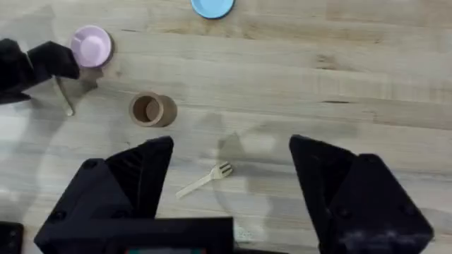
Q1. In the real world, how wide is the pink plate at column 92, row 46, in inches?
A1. 3.2 inches

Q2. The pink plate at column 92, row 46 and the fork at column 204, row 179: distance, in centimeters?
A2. 32.4 centimeters

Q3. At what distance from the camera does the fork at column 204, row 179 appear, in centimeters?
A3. 46.7 centimeters

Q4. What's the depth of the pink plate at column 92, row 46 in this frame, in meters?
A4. 0.483 meters

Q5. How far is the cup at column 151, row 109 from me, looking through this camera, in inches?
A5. 18.1 inches

